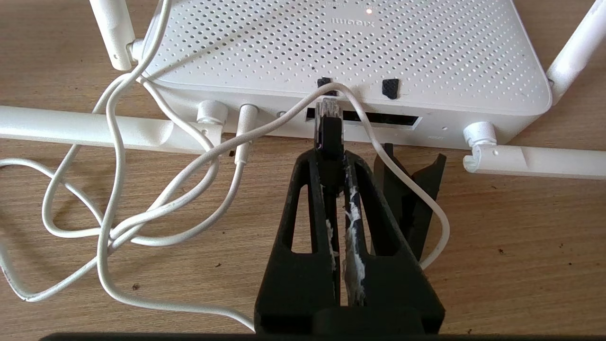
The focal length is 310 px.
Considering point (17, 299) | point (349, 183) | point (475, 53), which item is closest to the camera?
point (349, 183)

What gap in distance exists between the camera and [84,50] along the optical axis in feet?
0.670

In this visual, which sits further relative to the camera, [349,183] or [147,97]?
[147,97]

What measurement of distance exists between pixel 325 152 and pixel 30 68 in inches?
8.12

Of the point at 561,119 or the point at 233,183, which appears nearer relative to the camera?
the point at 233,183

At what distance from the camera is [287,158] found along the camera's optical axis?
0.182 metres

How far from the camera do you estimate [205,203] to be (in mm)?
166

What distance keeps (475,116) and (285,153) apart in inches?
4.21

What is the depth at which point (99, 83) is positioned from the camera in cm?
19.3

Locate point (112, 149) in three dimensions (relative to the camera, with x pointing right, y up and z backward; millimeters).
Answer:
(-109, 15, -175)

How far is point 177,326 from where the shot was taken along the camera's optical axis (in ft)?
0.462

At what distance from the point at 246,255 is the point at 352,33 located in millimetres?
137

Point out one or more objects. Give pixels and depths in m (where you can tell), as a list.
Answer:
- ethernet cable (329, 107)
- router (359, 52): 0.170 m

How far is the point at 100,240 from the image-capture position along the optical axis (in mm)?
128

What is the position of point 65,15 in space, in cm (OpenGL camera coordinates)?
(-17.2, 11.6, -22.0)

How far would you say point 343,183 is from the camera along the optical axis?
12.3 centimetres

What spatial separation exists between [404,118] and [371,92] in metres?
0.030

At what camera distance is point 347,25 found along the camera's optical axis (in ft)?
0.582
